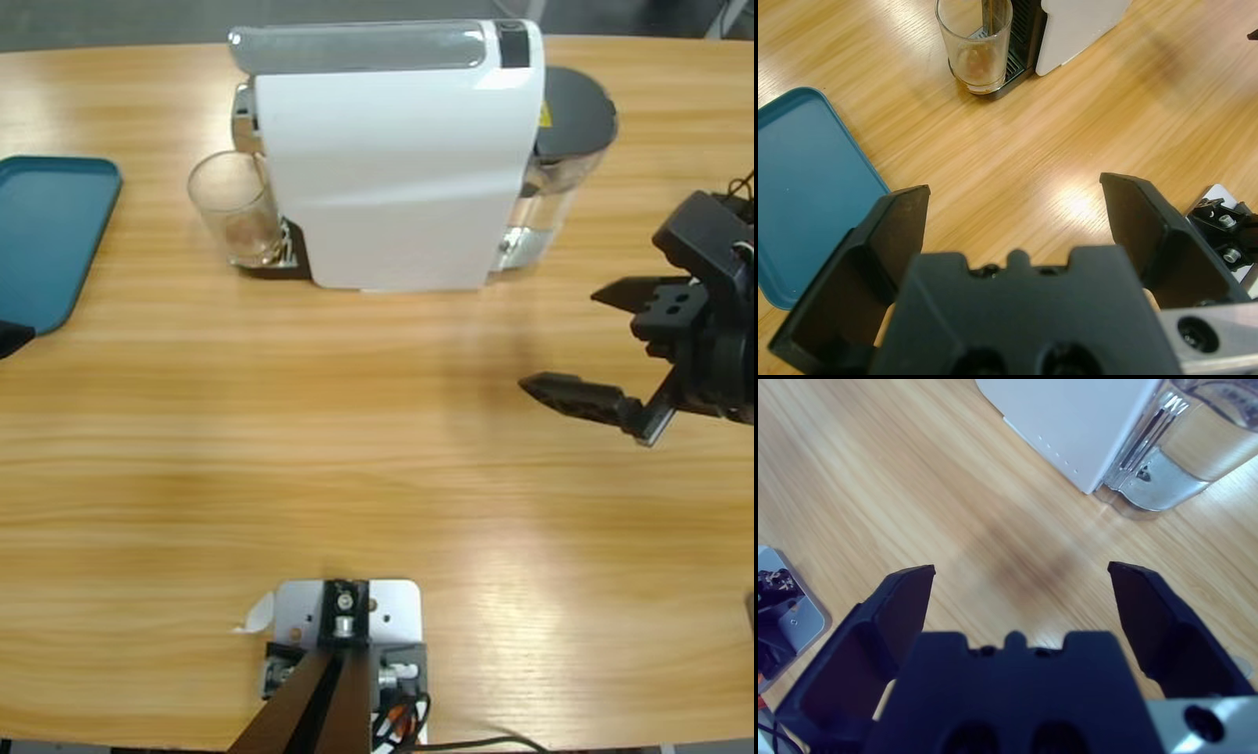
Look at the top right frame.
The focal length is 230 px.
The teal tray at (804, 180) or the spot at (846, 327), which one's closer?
The spot at (846, 327) is nearer the lens.
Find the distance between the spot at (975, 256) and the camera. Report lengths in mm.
That's 280 millimetres.
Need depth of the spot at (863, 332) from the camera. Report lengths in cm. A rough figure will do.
I'd say 7 centimetres.
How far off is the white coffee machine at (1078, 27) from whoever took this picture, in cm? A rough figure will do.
I'd estimate 28 centimetres.
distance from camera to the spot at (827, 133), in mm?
About 288 millimetres from the camera.
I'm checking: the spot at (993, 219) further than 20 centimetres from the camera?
Yes
